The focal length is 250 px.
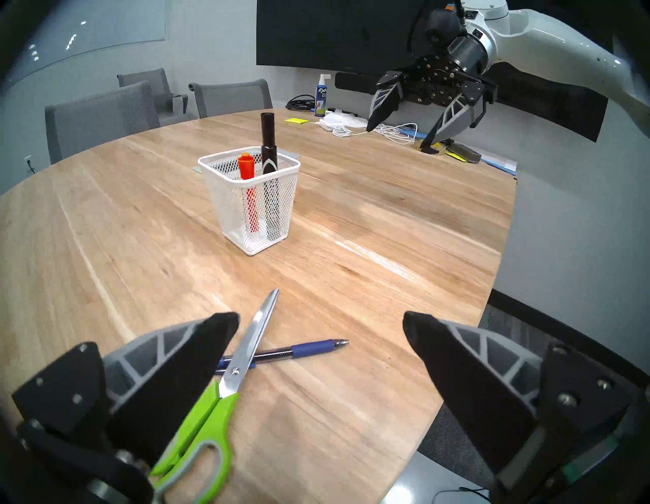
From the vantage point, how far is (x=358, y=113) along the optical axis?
4.121 feet

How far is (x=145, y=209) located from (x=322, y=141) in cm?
57.6

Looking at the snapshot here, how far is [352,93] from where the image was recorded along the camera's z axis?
4.015 ft

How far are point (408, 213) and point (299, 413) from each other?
1.247ft

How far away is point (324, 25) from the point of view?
99.7 cm

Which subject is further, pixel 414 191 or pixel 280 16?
pixel 280 16

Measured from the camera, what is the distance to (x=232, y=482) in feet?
0.457

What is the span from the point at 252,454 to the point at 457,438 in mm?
966

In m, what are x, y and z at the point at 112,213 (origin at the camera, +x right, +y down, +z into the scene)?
(-0.359, -0.063, 0.371)

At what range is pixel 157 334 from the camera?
0.075 m

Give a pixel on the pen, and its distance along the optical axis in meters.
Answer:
[298,349], 0.216 meters

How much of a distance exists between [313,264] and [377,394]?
17.0 centimetres

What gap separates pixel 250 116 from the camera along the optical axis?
1038 millimetres

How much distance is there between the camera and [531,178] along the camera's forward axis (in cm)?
93.0

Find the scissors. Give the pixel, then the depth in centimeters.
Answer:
(228, 379), 18.4 centimeters

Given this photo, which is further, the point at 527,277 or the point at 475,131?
the point at 527,277

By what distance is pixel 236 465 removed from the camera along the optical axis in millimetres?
149

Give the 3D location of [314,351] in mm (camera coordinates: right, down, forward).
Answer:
(-8, 91, 219)

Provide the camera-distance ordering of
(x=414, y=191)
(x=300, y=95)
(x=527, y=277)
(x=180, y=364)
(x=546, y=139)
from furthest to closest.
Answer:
1. (x=300, y=95)
2. (x=527, y=277)
3. (x=546, y=139)
4. (x=414, y=191)
5. (x=180, y=364)
